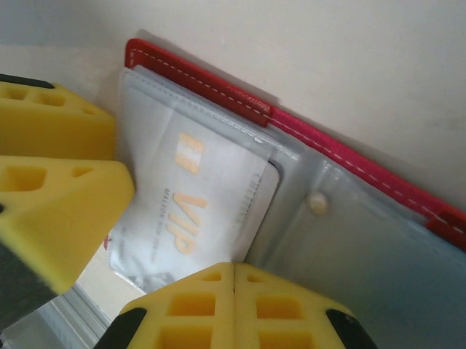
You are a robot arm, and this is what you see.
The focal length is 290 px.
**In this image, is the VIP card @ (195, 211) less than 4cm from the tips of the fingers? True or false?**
True.

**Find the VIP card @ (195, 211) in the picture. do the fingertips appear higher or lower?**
Lower.

